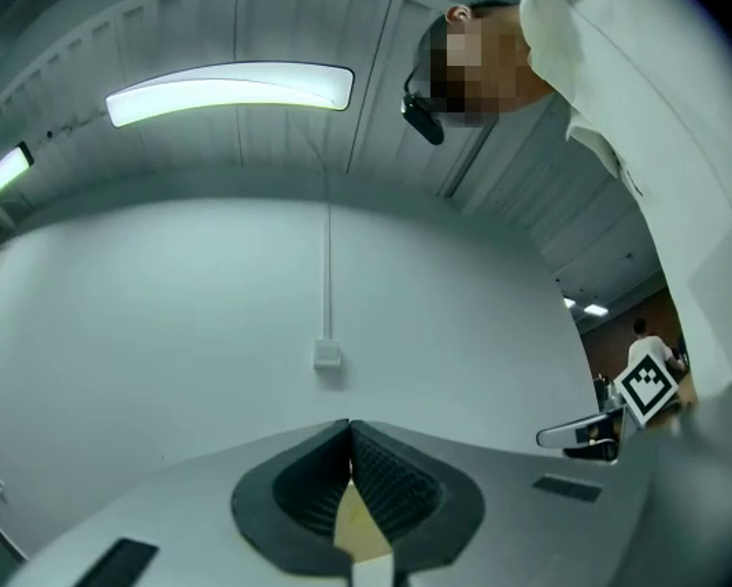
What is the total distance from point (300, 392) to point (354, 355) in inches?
8.77

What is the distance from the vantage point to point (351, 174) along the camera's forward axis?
4.585 ft

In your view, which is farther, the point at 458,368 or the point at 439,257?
the point at 439,257

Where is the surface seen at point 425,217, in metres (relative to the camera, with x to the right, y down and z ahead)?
(0.395, -0.506, 1.329)

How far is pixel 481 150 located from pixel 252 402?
77.02 inches

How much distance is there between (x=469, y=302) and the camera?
101.6cm

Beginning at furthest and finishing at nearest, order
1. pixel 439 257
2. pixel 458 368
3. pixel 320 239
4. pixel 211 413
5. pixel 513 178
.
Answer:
pixel 513 178 > pixel 439 257 > pixel 320 239 > pixel 458 368 > pixel 211 413

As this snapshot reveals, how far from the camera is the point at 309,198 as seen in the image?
1.12 metres

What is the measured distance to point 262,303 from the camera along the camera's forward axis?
0.71 meters

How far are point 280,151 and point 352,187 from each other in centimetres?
55.6

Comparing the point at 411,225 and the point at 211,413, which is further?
the point at 411,225

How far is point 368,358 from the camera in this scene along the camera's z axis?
2.328 ft

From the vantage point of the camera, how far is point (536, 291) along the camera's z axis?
1312 mm

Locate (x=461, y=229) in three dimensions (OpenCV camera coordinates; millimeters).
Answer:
(670, -455, 1390)

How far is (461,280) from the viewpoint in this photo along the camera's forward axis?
1.09 m

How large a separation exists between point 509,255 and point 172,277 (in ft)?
6.73

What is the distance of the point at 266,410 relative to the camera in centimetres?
52.5

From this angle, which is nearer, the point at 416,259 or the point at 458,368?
the point at 458,368

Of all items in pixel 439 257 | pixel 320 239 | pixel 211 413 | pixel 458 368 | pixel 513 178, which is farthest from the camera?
pixel 513 178

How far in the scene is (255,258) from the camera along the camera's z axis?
0.81 m

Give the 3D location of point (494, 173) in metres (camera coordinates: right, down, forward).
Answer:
(0.869, -0.823, 1.213)

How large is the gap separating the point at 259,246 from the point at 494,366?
47.34 inches

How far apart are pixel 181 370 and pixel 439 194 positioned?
1.94 metres
